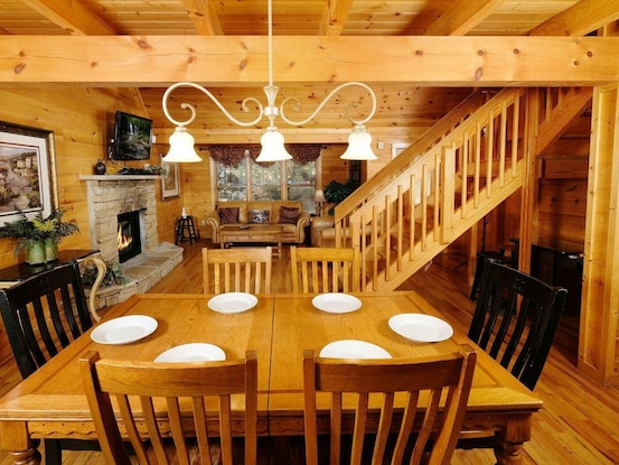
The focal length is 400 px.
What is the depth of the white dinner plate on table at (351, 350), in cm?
140.7
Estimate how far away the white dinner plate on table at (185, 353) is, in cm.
141.3
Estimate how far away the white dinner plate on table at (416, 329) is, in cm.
168.5
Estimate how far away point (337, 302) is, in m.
2.010
